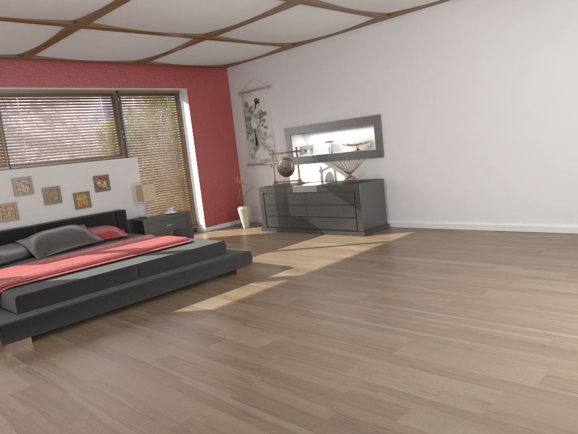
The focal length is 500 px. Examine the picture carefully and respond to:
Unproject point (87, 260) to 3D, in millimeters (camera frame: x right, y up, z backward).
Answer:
(-1683, -361, -4187)

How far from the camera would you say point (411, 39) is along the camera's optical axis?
555cm

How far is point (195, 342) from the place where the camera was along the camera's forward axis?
120 inches

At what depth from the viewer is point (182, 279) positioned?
4.18 m

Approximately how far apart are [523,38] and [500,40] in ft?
0.70

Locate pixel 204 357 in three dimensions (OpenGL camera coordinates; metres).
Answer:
(-0.47, -0.79, -2.79)

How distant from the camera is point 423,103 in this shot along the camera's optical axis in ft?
18.3

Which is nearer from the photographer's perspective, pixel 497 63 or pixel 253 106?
pixel 497 63

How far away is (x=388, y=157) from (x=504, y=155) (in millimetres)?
1371

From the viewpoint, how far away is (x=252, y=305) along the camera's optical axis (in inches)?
144

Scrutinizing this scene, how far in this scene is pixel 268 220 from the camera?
270 inches

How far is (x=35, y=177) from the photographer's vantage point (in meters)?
5.66

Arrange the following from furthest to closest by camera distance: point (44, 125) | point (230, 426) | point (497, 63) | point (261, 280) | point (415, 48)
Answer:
point (44, 125) → point (415, 48) → point (497, 63) → point (261, 280) → point (230, 426)

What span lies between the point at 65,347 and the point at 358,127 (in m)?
4.53

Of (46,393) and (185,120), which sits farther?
(185,120)

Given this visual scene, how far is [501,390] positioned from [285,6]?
146 inches

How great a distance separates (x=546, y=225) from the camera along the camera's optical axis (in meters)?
4.92

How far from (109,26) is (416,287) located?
3550mm

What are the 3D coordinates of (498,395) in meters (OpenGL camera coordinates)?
(0.86, -0.74, -2.06)

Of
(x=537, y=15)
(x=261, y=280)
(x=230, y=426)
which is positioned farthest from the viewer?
(x=537, y=15)

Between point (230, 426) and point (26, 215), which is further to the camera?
point (26, 215)

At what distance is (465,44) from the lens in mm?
5152

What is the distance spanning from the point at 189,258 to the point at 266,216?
257 cm
